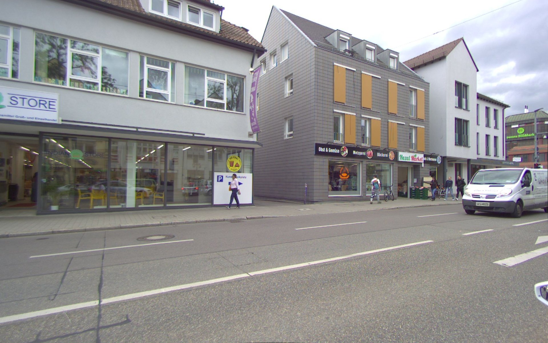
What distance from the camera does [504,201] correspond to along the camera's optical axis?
36.7 ft

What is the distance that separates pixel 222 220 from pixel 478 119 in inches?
1364

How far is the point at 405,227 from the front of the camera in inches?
318

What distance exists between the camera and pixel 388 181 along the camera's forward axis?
20.4 meters

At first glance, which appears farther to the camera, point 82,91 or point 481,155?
point 481,155

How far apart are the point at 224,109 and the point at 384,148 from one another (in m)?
11.7

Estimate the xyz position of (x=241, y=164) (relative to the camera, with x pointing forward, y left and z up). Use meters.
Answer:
(15.03, 1.85, 0.48)

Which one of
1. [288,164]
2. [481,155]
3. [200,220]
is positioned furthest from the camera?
[481,155]

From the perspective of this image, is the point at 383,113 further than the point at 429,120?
No

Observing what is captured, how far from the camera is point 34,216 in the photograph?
951cm

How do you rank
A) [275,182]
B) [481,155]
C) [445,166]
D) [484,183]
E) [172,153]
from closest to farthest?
[484,183], [172,153], [275,182], [445,166], [481,155]

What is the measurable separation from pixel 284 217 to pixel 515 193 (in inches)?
366

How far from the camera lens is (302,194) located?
17.3 m

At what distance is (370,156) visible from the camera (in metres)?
19.1

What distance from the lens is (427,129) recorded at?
995 inches

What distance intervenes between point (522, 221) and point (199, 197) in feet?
41.8

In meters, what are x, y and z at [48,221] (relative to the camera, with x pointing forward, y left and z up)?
(8.66, 7.03, -1.43)

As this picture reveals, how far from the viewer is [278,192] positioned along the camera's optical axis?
1969cm

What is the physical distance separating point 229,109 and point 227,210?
513cm

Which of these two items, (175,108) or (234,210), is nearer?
(234,210)

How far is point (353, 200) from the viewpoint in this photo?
58.7 feet

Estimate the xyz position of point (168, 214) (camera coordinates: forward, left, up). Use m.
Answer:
(10.68, 4.10, -1.49)

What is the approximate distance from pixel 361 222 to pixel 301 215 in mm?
2733
